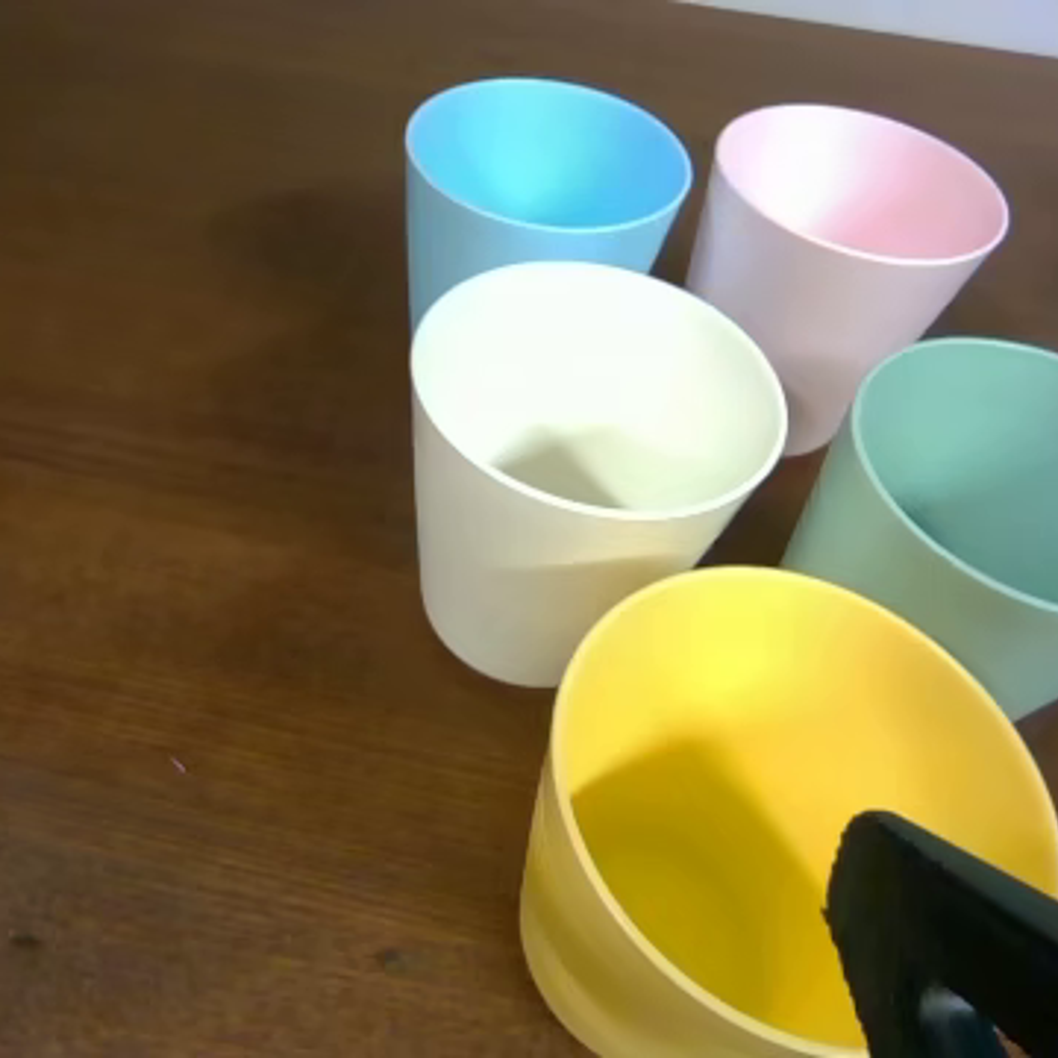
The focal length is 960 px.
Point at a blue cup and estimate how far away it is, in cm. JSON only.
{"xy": [545, 166], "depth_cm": 28.5}
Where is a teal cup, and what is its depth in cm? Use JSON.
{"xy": [1027, 512], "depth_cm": 23.0}
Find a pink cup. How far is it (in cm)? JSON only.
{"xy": [859, 204], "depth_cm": 28.5}
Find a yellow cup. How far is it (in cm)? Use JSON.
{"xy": [768, 709], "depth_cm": 18.4}
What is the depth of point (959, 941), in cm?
7.5
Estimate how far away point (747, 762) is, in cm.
19.5
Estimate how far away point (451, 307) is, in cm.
20.7
